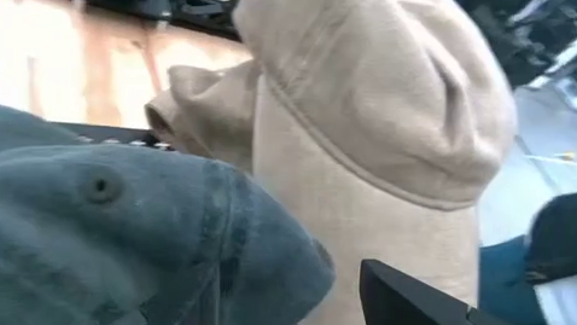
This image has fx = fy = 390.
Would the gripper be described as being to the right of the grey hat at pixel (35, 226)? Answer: Yes
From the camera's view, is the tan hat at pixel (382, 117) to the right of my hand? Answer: Yes
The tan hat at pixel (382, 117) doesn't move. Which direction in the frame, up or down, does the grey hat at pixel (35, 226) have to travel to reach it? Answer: Up
